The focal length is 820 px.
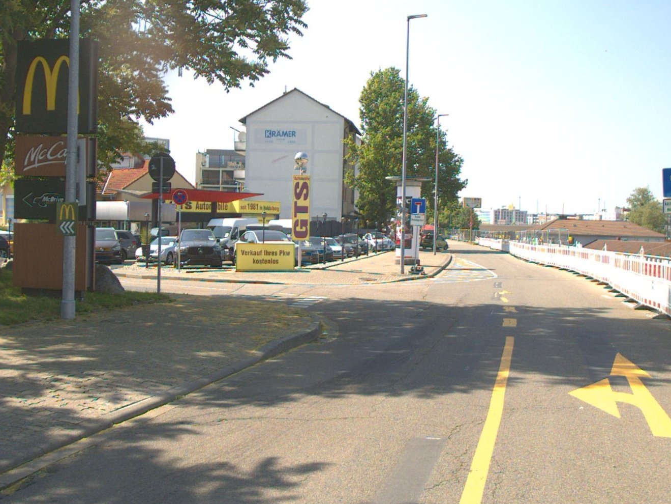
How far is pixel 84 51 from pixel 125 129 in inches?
167

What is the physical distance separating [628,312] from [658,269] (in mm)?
1046

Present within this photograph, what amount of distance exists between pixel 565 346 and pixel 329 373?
4.07 m

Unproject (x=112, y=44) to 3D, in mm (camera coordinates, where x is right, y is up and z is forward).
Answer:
(-4110, 3647, 14907)

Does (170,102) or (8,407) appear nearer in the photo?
(8,407)

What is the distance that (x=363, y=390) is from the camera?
8784 millimetres

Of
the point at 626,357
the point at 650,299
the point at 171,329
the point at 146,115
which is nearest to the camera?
the point at 626,357

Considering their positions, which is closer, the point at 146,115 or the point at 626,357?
the point at 626,357

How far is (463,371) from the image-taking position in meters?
9.96

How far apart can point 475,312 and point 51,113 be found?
30.0 ft

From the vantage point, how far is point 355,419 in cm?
728

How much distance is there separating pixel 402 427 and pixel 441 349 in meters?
4.85

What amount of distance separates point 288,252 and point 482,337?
68.1ft

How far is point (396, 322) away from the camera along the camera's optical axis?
51.0 feet

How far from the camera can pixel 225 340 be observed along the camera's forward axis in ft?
38.1

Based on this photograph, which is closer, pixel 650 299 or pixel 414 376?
pixel 414 376

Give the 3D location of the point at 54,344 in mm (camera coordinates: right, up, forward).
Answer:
(-3621, -1130, 10441)

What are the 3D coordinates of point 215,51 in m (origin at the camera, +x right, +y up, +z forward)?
(-2.57, 4.06, 17.36)

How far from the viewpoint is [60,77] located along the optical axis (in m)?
14.0

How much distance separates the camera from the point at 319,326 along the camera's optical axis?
45.9 ft

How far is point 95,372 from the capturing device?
868 centimetres

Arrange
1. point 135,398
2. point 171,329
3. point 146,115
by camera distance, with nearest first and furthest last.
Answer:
point 135,398 → point 171,329 → point 146,115

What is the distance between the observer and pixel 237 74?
16931 millimetres
